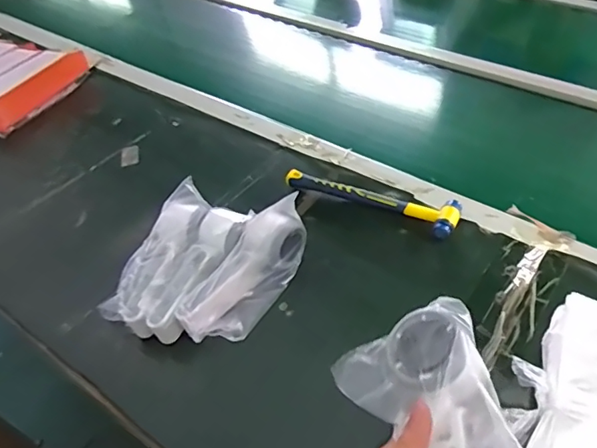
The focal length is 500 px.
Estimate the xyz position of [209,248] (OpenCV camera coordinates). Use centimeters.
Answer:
(-9.9, 2.7, 60.7)

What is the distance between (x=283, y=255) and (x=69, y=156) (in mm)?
440

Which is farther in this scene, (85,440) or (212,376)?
(85,440)

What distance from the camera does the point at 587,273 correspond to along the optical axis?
0.52m

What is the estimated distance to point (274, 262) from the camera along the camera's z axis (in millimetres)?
596

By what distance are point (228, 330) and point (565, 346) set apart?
0.34 meters

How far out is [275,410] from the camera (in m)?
0.52

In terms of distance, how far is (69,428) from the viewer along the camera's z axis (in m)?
1.37

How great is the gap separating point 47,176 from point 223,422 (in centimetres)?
50.3

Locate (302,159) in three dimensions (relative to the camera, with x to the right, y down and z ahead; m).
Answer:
(0.009, -0.098, 0.763)

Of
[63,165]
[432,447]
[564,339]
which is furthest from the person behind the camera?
[63,165]

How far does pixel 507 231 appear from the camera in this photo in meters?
0.60

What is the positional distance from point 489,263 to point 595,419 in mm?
229

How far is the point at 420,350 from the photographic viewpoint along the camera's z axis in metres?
0.34

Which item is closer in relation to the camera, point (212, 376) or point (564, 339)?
point (564, 339)

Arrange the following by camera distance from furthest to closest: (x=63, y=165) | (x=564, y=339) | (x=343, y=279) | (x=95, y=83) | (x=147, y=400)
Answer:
(x=95, y=83) → (x=63, y=165) → (x=343, y=279) → (x=147, y=400) → (x=564, y=339)

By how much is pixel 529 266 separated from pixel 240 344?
0.34 meters

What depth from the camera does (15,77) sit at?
99.8 cm

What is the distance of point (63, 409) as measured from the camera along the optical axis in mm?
1377

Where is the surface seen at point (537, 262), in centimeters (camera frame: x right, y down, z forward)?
(28.0, 4.6, 55.1)

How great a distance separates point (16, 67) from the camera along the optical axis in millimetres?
1005

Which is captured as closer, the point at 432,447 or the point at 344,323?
the point at 432,447

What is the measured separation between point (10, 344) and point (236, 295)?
1224 millimetres
